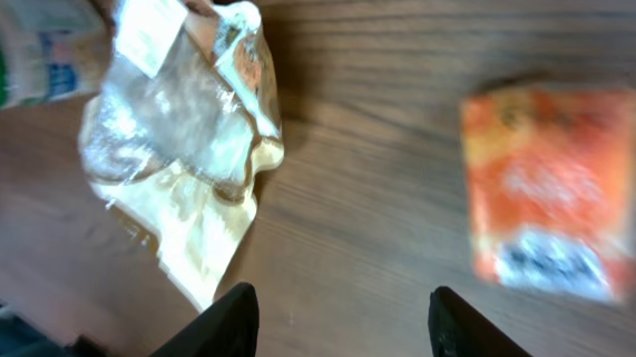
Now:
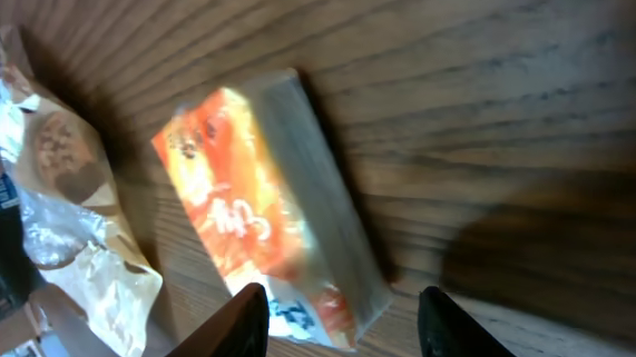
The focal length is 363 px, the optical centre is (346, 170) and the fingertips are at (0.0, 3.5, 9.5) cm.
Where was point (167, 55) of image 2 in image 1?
[437, 12]
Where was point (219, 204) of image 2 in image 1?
[520, 171]
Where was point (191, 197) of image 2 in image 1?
[476, 158]
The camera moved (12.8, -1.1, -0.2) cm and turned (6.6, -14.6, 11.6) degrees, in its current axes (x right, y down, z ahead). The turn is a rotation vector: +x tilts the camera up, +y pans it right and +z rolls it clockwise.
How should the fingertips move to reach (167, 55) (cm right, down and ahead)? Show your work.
Match in image 1: (437, 12)
Lens distortion: small
Without the rotation = (437, 12) rotated by (-6.6, 14.6, -11.6) degrees = (504, 23)
Shift in x = 504 - 167 = 337 px
Pixels from centre = 504 - 346 = 158 px
Depth = (focal length * move right - pixels from centre * move ahead) / shift = (363 * 12.8 - 158 * (-0.2)) / 337 = (4646.4 - (-31.6)) / 337 = 4678 / 337 = 13.9 cm
Right of the camera = (x - centre x) * depth / focal length = (167 - 346) * 13.9 / 363 = -6.9 cm
Down from the camera = (y - centre y) * depth / focal length = (55 - 170) * 13.9 / 363 = -4.4 cm
Offset = (right, down, depth) - fingertips = (-6.9, -4.4, 13.9) - (0.0, 3.5, 9.5) = (-6.9, -7.9, 4.4) cm
Between the fingers? no
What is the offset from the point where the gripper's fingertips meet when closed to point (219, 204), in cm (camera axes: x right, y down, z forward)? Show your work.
Match in image 1: (520, 171)
Lens distortion: small
Without the rotation = (520, 171) rotated by (-6.6, 14.6, -11.6) degrees = (653, 165)
Shift in x = 653 - 219 = 434 px
Pixels from centre = 653 - 346 = 307 px
Depth = (focal length * move right - pixels from centre * move ahead) / shift = (363 * 12.8 - 307 * (-0.2)) / 434 = (4646.4 - (-61.4)) / 434 = 4707.8 / 434 = 10.8 cm
Right of the camera = (x - centre x) * depth / focal length = (219 - 346) * 10.8 / 363 = -3.8 cm
Down from the camera = (y - centre y) * depth / focal length = (204 - 170) * 10.8 / 363 = 1.0 cm
Offset = (right, down, depth) - fingertips = (-3.8, 1.0, 10.8) - (0.0, 3.5, 9.5) = (-3.8, -2.5, 1.3) cm
Between the fingers? no
